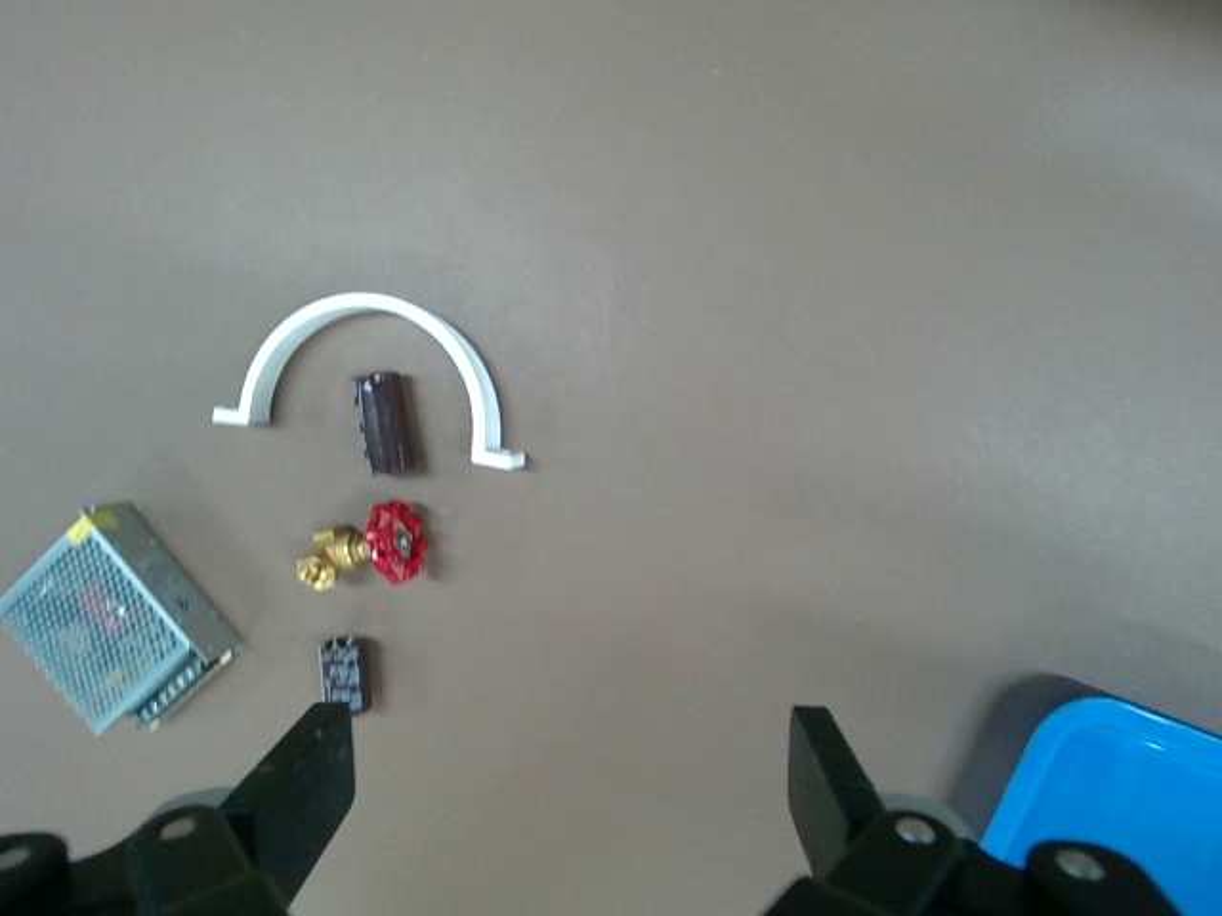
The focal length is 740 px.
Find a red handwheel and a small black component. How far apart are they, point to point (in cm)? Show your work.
Red handwheel: pixel (373, 544), depth ≈ 43.3 cm
Small black component: pixel (348, 674), depth ≈ 46.8 cm
Difference in the image plane ≈ 9.1 cm
Depth difference = 46.8 - 43.3 = 3.5 cm
Straight-line distance = √(difference in the image plane² + depth difference²) = √(9.1² + 3.5²) = 9.7 cm
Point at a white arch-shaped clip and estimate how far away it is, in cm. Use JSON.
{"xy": [361, 302], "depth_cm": 44.7}
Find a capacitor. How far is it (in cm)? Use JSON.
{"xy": [388, 422], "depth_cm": 44.9}
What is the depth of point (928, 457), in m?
0.432
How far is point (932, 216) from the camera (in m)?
0.419
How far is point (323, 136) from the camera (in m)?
0.462
